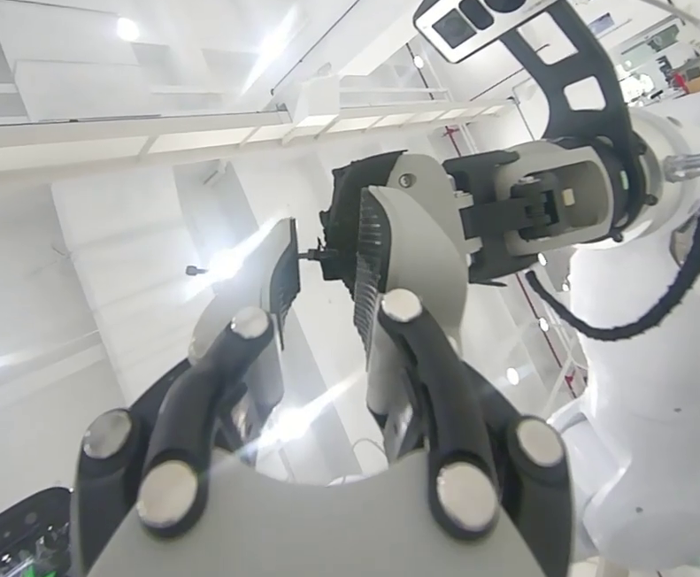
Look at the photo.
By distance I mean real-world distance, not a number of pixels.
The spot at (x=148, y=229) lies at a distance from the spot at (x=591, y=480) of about 5.44 m.
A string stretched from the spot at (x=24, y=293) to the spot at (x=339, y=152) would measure 4.93 m.
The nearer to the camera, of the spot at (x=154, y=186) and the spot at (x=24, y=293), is the spot at (x=24, y=293).
